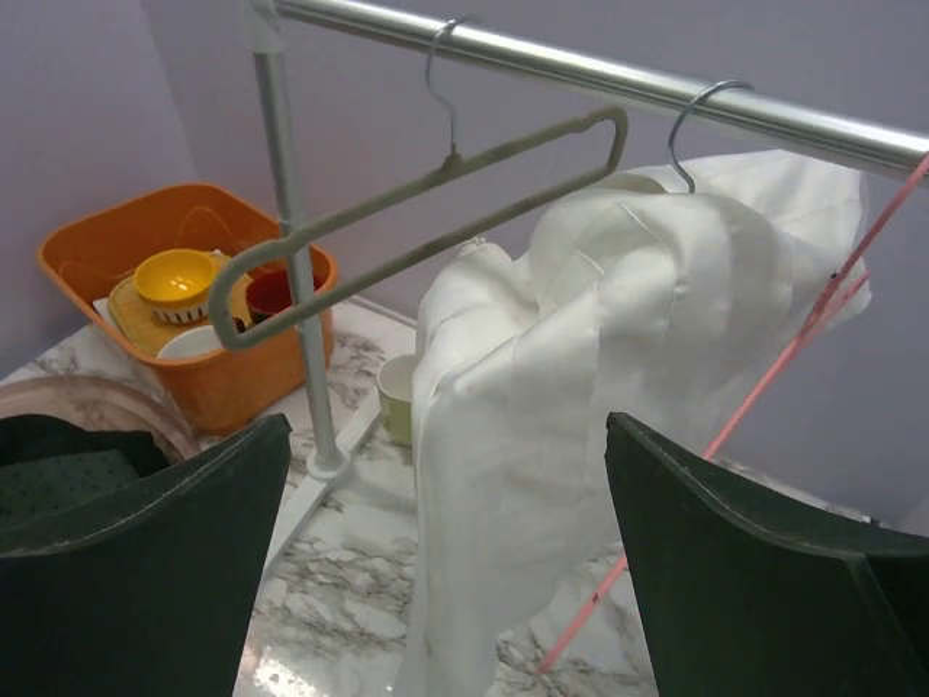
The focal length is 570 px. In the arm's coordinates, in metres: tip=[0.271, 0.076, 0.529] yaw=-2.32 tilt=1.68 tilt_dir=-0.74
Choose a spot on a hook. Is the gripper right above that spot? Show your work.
Hook: at (711, 90)
Going straight down, the gripper lands: below the image
Error right in the image ≈ 0.110 m
Error up in the image ≈ 0.159 m
Image right, in the arm's axes = (cos(yaw), sin(yaw)) = (cos(-2.32), sin(-2.32)) = (-0.681, -0.732)
Image up, in the arm's axes = (-sin(yaw), cos(yaw)) = (0.732, -0.681)
Move = error right * image right + error up * image up = 0.110 * (-0.681, -0.732) + 0.159 * (0.732, -0.681) = (0.041, -0.189) m
Target = tip + move = (0.271, 0.076) + (0.041, -0.189) = (0.312, -0.113) m
Distance to move = sqrt(0.041^2 + (-0.189)^2) = 0.193 m
Lined up (within 0.02 m)? 0.193 >= 0.02, so no
